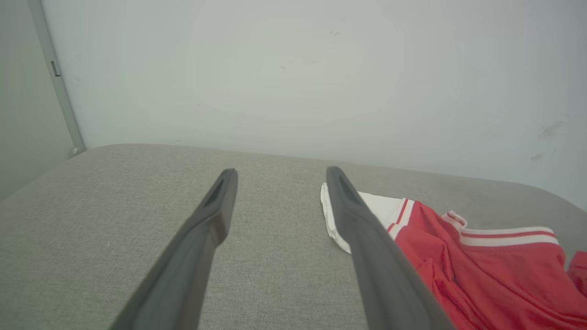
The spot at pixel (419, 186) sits 427 millimetres from the camera.
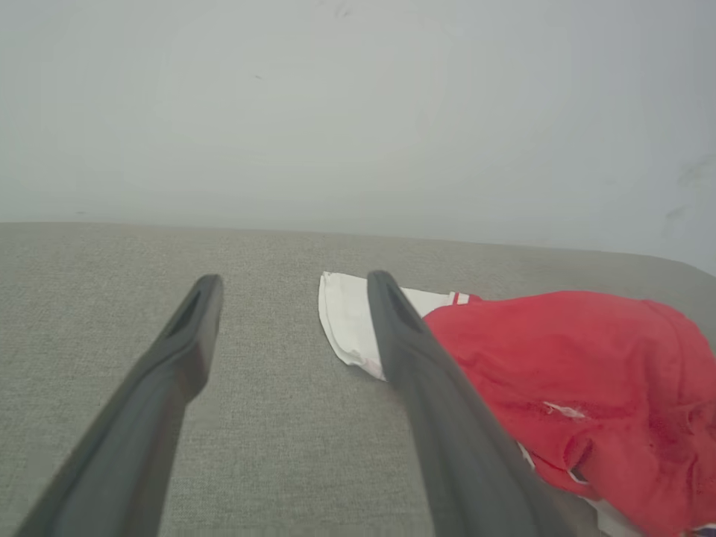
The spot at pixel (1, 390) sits 200 millimetres from the camera.
